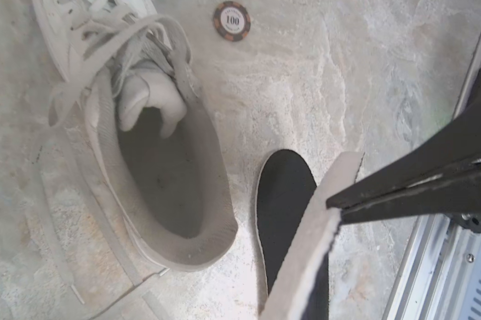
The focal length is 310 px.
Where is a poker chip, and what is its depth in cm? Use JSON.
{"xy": [231, 19], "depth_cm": 31.6}
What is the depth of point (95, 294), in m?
0.26
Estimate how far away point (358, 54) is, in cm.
35.7
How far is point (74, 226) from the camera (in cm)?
25.7
